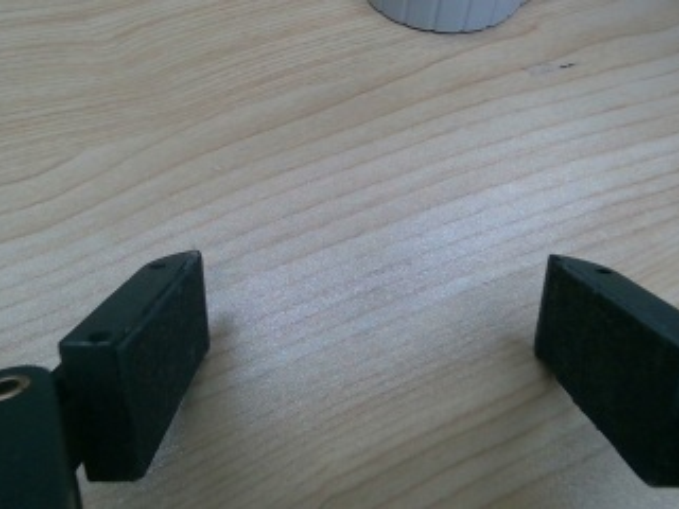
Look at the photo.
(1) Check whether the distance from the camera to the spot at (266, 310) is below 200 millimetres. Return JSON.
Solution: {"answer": true}
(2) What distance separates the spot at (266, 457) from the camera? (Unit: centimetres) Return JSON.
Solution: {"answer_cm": 9.1}
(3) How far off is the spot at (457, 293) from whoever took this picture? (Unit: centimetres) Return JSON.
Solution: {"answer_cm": 11.2}
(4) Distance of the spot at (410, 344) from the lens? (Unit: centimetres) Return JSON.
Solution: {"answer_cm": 10.4}
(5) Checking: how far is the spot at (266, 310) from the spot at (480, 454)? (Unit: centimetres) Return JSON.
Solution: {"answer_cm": 5.5}
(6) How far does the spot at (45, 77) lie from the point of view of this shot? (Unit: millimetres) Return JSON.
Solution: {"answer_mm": 152}
